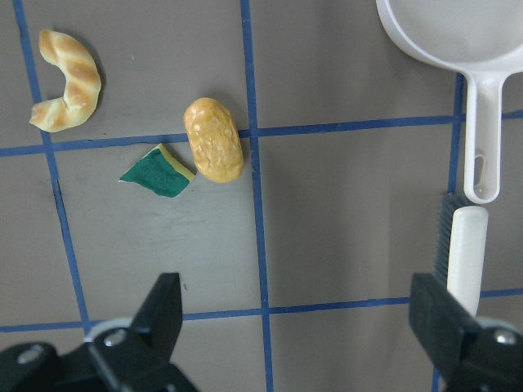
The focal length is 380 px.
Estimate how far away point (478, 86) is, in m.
0.380
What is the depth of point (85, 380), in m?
0.092
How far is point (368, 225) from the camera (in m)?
0.465
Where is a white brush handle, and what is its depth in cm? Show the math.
Location: (469, 220)
Endpoints: (448, 258), (482, 261)
Apparent span = √((482 − 448)² + (261 − 258)²) = 34 px
Physical span ≈ 3.9 cm
Depth = focal length × physical span ÷ apparent span = 380 × 3.9 ÷ 34 = 43.6 cm
